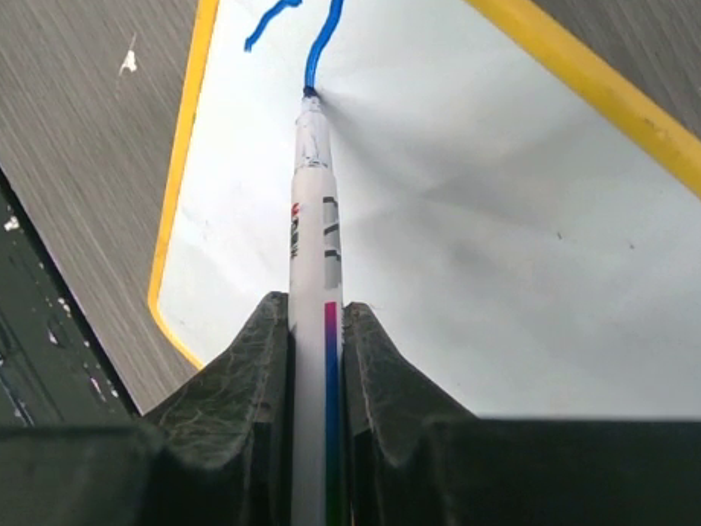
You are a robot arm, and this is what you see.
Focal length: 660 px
Euclidean distance the short curling blue stroke seen at (328, 28) to the slim white marker seen at (316, 189): 4 cm
closer to camera (point (37, 284) vs point (325, 63)): Point (325, 63)
z offset point (95, 391) from point (515, 200): 24 cm
the short curling blue stroke seen at (328, 28) camera range: 14 cm
the slim white marker seen at (316, 189) camera depth: 14 cm
